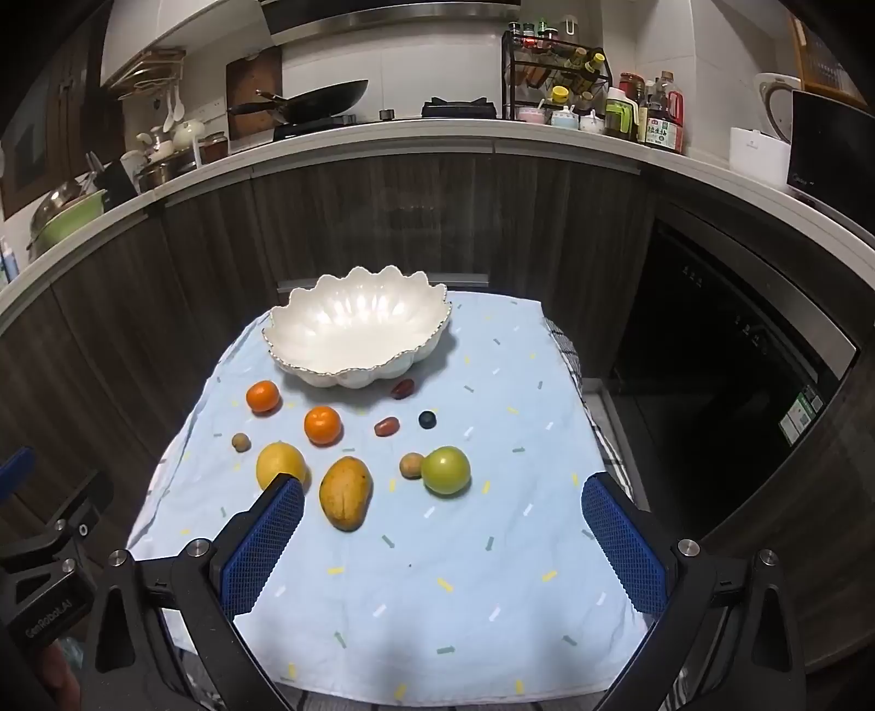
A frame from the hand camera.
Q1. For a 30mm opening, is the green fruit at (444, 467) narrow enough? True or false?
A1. false

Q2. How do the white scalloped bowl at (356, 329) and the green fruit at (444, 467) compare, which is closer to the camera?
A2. The green fruit, it seems.

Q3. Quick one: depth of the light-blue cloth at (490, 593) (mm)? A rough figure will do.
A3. It's 246mm away.

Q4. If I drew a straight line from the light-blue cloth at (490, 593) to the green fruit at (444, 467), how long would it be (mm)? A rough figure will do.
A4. 125mm or so.

